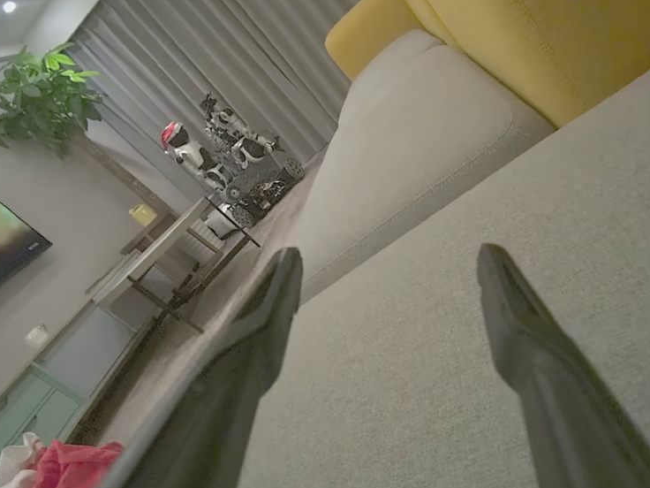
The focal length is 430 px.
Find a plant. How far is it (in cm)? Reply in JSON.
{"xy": [43, 95], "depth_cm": 300.6}
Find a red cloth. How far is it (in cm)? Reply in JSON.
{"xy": [71, 467], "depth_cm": 46.9}
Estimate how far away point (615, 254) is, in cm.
26.1
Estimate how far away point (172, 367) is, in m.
2.15
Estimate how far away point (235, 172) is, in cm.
374.3
